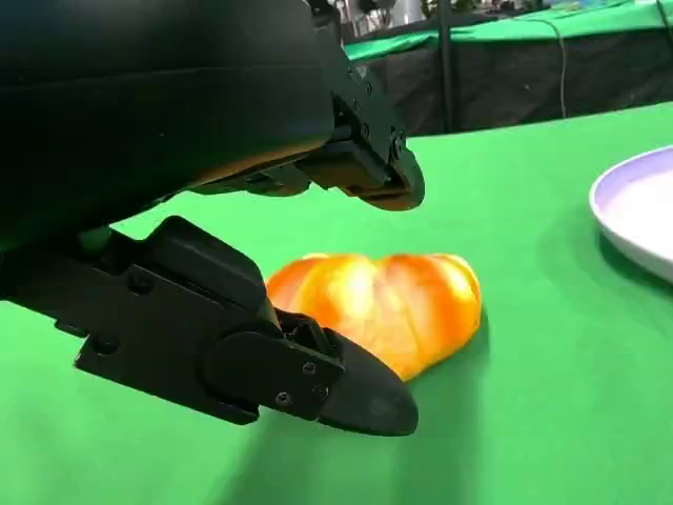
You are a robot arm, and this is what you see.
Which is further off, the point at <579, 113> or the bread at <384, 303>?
My answer is the point at <579, 113>.
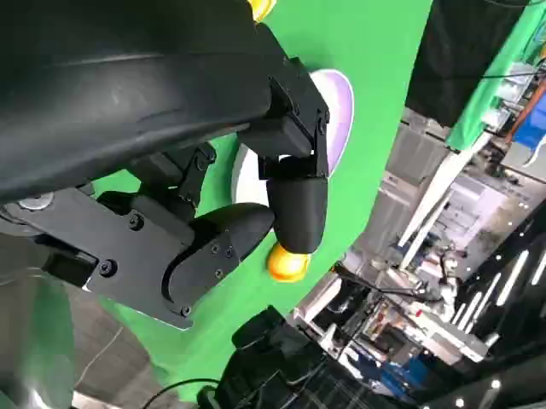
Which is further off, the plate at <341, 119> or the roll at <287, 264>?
My answer is the roll.
